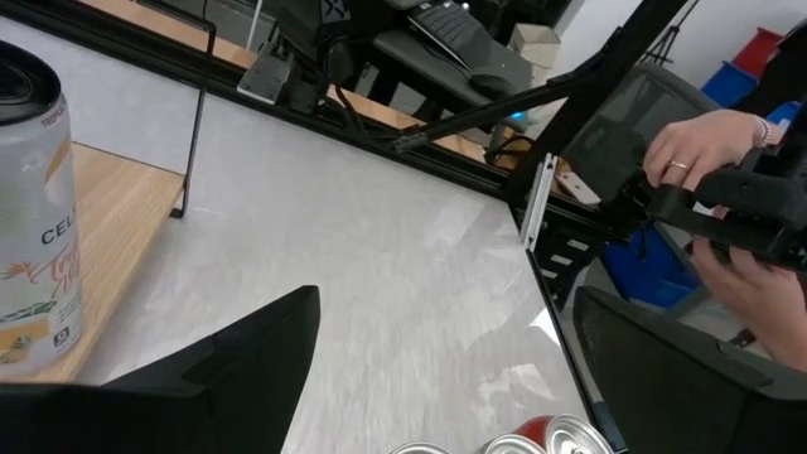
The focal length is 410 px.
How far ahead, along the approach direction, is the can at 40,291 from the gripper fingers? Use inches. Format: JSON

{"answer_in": 2}

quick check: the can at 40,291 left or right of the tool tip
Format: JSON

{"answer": "left"}

